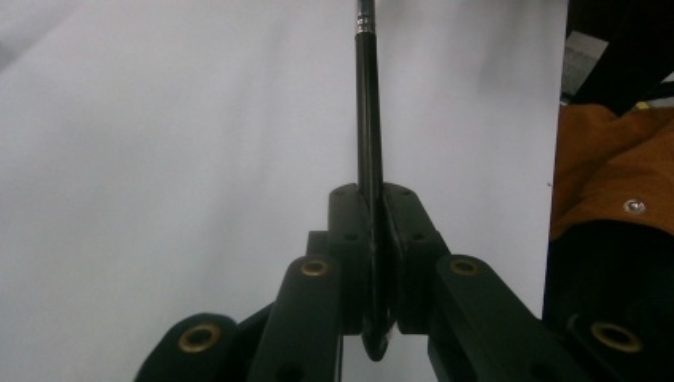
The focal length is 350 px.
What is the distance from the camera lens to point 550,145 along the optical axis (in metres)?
0.217

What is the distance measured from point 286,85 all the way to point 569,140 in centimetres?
23.9

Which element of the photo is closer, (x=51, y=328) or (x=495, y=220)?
(x=51, y=328)

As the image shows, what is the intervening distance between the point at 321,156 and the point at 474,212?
0.285ft

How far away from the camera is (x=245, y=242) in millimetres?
155

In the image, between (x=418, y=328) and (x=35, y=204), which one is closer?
(x=418, y=328)

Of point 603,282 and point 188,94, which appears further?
point 603,282

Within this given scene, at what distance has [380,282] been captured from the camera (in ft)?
0.300

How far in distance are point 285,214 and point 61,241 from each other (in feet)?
0.307

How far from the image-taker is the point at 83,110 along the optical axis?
173 millimetres

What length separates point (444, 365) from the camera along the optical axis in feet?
0.224

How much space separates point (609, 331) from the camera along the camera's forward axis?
0.183 feet

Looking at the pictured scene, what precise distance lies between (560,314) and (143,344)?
0.250 metres

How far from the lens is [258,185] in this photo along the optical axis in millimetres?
170

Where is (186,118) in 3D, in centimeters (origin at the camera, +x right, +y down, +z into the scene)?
(-7.9, -3.8, 18.1)

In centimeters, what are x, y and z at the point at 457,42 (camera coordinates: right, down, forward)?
(8.9, -10.9, 25.2)

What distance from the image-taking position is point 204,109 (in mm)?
186

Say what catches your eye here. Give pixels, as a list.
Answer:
- black pencil (367, 120)
